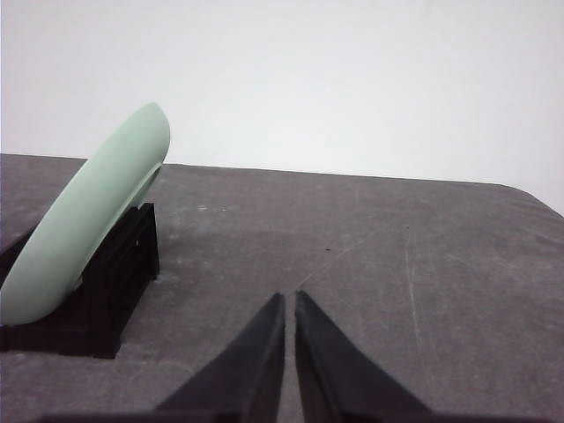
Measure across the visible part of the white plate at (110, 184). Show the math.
Physical span ~ 17.5 cm
Edges: (6, 323), (162, 113)
Span in the image = sqrt((162 - 6)**2 + (323 - 113)**2) = 262 px
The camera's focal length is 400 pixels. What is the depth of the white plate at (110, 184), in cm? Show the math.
Depth = focal length * physical span / span in the image = 400 * 17.5 / 262 = 26.7 cm
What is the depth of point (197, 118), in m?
0.701
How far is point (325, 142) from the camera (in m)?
0.718
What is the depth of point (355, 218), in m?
0.565
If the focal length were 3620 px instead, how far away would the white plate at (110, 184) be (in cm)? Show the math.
Depth = focal length * physical span / span in the image = 3620 * 17.5 / 262 = 241.8 cm
